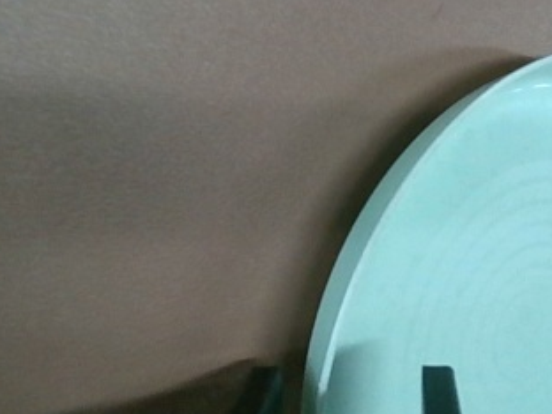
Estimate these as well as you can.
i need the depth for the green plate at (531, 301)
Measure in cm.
around 20.3 centimetres

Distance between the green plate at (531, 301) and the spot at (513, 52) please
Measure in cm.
around 7.6 centimetres

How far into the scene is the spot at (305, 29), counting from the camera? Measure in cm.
around 15.1 centimetres

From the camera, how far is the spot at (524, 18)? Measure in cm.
around 18.4 centimetres

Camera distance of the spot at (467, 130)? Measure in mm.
around 170 millimetres

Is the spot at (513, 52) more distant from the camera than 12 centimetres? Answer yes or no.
yes

